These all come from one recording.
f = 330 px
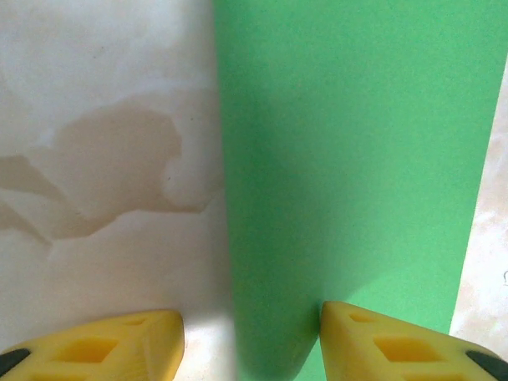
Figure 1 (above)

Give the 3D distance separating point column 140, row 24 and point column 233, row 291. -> 66 millimeters.
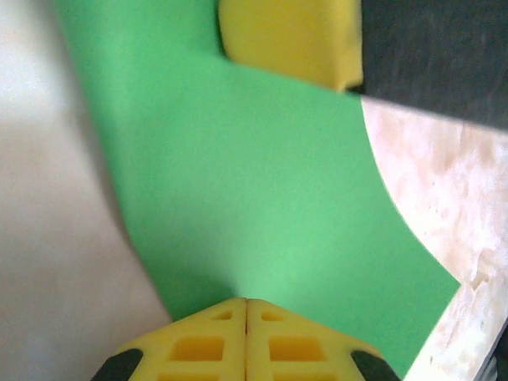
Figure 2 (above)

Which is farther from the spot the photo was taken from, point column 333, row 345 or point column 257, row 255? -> Point column 257, row 255.
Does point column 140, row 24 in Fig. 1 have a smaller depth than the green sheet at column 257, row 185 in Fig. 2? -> Yes.
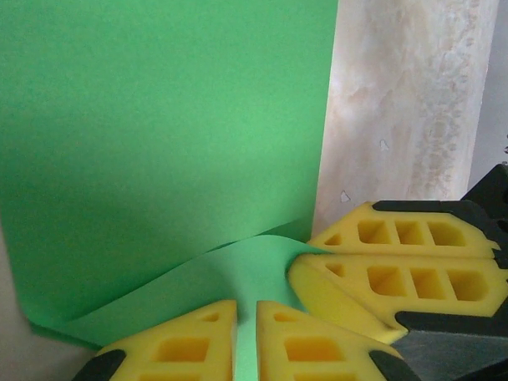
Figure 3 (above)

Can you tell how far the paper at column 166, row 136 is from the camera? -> 73 millimeters.
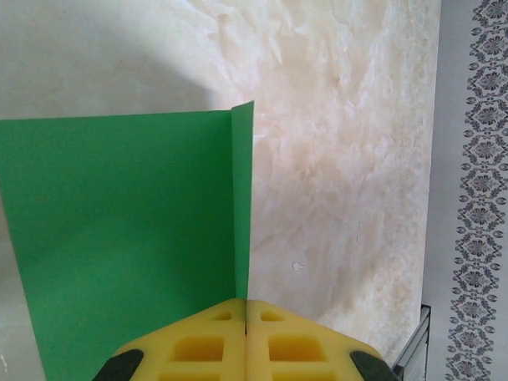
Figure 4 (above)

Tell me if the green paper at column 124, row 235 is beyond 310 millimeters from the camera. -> No.
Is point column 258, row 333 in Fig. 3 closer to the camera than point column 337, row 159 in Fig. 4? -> Yes.
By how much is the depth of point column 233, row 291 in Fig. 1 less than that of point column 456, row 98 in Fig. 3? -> 252 millimeters.
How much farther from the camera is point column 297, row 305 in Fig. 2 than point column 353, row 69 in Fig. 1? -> 30 millimeters.
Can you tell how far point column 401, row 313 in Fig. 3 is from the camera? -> 94 millimeters.
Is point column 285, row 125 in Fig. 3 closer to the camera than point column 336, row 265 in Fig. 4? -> Yes.
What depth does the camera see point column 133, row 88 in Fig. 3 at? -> 65 millimeters.
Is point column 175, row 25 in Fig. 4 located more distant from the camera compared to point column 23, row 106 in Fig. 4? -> Yes.
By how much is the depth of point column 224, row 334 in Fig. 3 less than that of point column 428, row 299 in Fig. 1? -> 47 millimeters.
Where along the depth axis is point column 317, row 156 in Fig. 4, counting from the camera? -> 256 millimeters.
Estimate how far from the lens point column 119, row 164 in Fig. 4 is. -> 128 millimeters.
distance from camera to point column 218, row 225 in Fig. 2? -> 89 millimeters.
